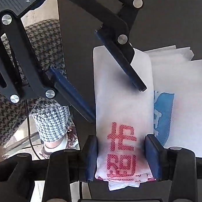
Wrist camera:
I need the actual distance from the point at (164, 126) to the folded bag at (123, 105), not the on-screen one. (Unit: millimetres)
About 54 millimetres.

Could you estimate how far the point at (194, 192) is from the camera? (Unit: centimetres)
About 6.4 centimetres.

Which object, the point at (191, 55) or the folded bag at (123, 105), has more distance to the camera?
The point at (191, 55).

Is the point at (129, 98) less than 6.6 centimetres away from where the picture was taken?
Nope.

